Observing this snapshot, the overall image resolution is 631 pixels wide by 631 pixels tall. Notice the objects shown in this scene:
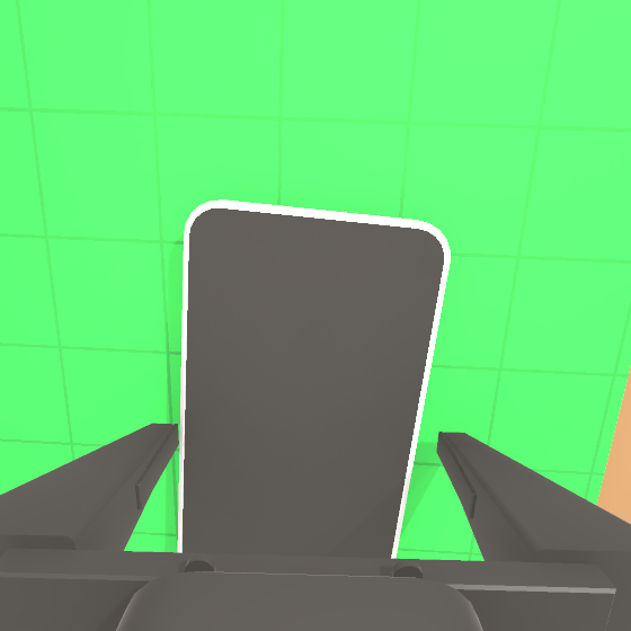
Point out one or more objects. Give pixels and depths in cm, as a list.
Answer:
- phone (303,376): 12.2 cm

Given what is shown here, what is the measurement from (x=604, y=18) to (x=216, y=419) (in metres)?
0.14

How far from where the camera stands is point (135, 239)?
122 millimetres

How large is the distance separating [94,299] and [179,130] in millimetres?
55

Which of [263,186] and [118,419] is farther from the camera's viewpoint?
[118,419]

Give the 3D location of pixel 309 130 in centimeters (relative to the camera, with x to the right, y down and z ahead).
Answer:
(-0.2, -4.9, 11.3)

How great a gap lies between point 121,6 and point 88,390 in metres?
0.11

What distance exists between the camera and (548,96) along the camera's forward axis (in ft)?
0.36

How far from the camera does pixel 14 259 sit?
12.5 cm

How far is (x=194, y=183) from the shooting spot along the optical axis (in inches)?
4.63

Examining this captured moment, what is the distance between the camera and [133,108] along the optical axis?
0.371 feet

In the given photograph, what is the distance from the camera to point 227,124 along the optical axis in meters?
0.11

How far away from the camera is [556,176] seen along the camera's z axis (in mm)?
113

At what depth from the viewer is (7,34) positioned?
0.360 feet

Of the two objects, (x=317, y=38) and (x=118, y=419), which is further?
(x=118, y=419)

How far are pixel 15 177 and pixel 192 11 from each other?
0.07 meters

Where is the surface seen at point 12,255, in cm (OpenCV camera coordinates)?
(-8.8, -1.8, 12.5)

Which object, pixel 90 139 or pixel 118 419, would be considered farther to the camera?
pixel 118 419
